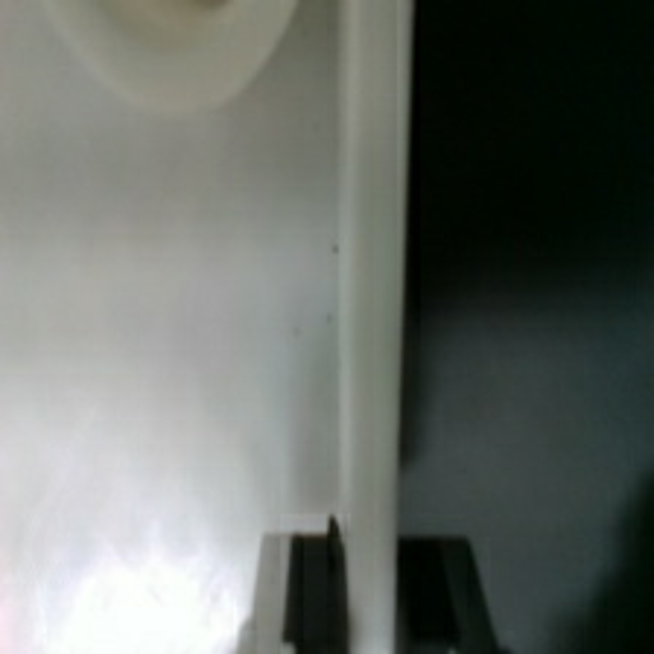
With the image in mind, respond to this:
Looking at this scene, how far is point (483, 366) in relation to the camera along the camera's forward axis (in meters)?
0.106
